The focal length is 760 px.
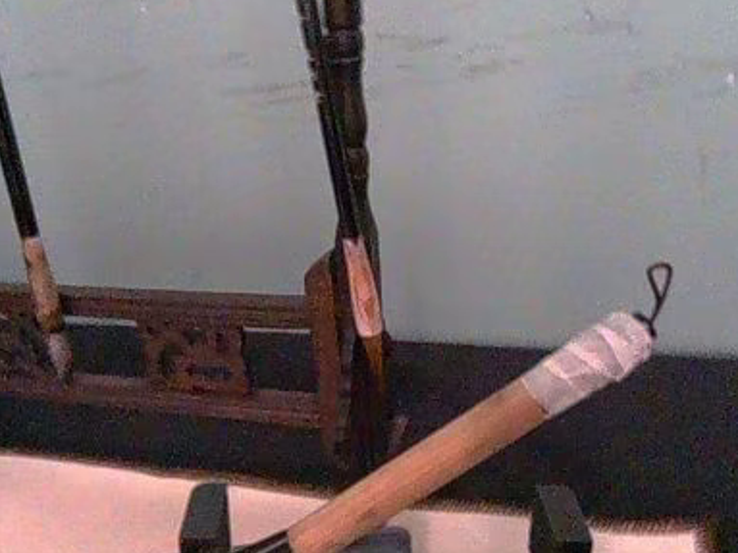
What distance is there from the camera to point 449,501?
0.337 m

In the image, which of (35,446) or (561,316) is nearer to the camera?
(35,446)

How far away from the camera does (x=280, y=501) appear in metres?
0.345

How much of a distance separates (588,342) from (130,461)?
10.30 inches

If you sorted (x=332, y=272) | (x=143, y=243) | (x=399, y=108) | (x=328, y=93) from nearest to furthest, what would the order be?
(x=328, y=93) < (x=332, y=272) < (x=399, y=108) < (x=143, y=243)

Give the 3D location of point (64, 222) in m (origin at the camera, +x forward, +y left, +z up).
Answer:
(0.512, 0.208, 0.037)

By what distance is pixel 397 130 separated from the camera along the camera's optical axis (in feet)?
1.406

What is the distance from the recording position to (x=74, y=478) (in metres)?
0.371

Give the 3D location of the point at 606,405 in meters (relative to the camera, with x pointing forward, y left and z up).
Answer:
(0.395, -0.122, -0.066)

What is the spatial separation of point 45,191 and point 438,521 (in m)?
0.346

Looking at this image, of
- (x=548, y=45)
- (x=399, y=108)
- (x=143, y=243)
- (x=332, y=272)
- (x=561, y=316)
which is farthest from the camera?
(x=143, y=243)

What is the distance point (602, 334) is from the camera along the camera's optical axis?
0.200m

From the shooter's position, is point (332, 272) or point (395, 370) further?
point (395, 370)

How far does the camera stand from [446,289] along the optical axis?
463 millimetres

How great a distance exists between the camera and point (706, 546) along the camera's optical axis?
300 mm

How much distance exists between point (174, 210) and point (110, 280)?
0.261ft

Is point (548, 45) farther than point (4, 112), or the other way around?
point (548, 45)

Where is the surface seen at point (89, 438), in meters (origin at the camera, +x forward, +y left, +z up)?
(0.395, 0.147, -0.085)

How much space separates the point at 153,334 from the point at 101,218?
0.209m

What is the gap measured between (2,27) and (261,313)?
29.3cm

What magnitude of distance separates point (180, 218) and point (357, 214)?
252 millimetres

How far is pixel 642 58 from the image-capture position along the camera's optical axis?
1.256ft

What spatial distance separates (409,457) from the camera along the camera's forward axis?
21.2cm
